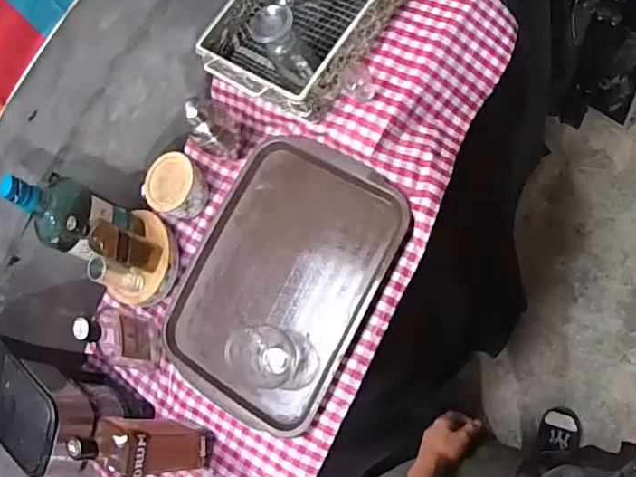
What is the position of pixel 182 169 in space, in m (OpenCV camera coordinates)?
(-0.227, -0.101, 0.890)

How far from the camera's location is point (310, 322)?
0.83 m

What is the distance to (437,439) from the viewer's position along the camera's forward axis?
693mm

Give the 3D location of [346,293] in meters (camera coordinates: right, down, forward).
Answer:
(0.040, 0.079, 0.822)

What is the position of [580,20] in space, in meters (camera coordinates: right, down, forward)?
(0.544, -0.472, 1.032)

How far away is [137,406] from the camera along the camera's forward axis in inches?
34.36

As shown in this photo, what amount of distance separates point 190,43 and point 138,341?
486 millimetres

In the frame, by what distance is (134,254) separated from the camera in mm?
841

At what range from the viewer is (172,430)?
0.72 m

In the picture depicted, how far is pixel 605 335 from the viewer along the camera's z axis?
4.158 feet

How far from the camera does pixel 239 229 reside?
3.000ft

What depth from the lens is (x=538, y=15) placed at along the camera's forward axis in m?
0.98

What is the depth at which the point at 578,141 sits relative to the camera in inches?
55.57
